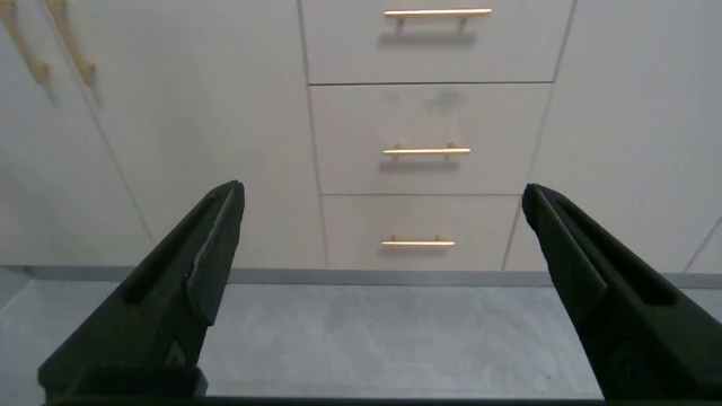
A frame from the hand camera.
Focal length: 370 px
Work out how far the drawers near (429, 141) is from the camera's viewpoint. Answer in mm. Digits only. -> 653
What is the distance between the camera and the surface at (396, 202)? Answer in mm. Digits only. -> 735
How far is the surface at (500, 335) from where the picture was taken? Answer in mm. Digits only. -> 811
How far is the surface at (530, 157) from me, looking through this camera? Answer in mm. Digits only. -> 663
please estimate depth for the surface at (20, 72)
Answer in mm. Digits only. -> 621
